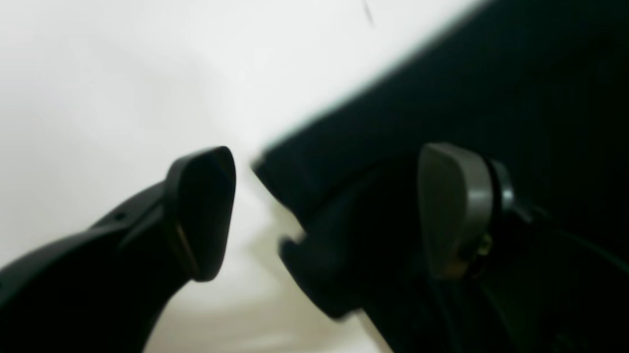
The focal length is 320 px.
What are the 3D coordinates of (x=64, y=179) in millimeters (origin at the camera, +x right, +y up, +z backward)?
(-188, -3, -248)

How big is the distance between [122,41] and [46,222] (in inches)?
6.97

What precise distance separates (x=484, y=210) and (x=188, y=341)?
24.1cm

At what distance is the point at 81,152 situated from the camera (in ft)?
0.76

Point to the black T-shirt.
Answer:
(537, 101)

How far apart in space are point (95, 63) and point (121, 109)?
0.03 metres

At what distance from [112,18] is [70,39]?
0.137 ft

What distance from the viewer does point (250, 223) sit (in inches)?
7.41

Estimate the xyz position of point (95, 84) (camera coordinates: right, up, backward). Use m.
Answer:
(-0.139, 0.059, -0.211)

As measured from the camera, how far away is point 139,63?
0.633 feet

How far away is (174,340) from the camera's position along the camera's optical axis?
24.1 cm

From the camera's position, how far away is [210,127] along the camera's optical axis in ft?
0.60

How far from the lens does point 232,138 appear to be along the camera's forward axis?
0.588ft

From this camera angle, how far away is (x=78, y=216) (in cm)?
25.1

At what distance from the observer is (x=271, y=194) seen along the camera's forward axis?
17.8 cm
